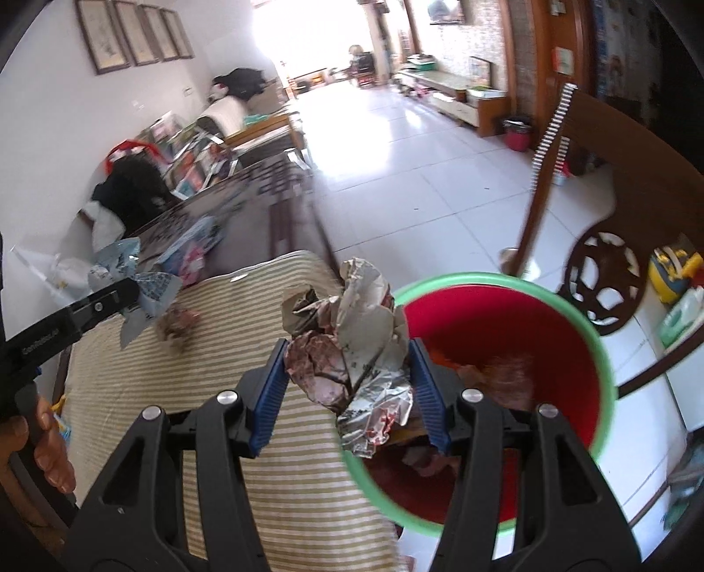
camera-to-surface at <534, 217> distance (millimeters): 396
camera-to-surface at <473, 377> distance (millimeters): 269
the surface at <197, 258> depth estimate (millimeters): 384
the surface at <498, 299> observed depth (millimeters): 249
foreground pick, the surface at <448, 81> vs the surface at <283, 254>: surface at <283, 254>
the surface at <229, 323> depth (from camera) (millimeters): 349
